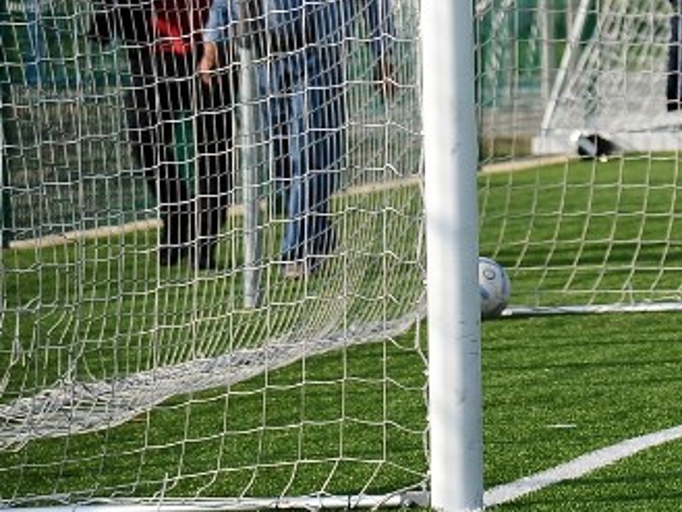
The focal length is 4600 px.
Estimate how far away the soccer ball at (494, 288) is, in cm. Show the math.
Endpoints: (488, 257), (493, 318)
Real span ≈ 23.7 cm
Span in pixels = √((493 - 488)² + (318 - 257)²) = 61 px
Distance = focal length · real span / span in pixels = 4600 · 23.7 / 61 = 1787.2 cm
